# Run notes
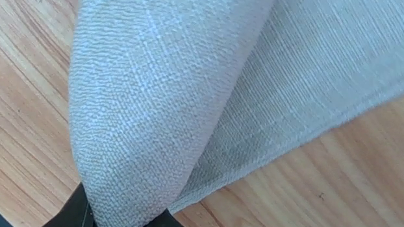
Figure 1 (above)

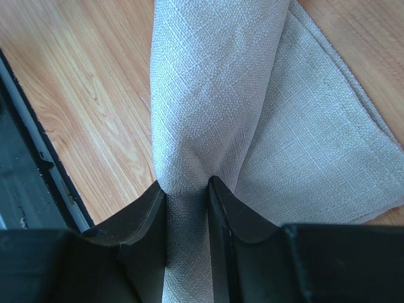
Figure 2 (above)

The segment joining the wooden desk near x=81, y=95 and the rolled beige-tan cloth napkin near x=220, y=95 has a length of 150 millimeters.
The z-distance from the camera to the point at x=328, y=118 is 128 millimeters.
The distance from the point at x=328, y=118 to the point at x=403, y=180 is 40 millimeters.
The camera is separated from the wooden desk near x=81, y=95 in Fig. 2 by 218 millimeters.
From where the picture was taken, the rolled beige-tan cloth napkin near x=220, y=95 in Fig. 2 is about 115 millimeters away.
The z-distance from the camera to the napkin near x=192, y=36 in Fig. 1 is 104 millimeters.
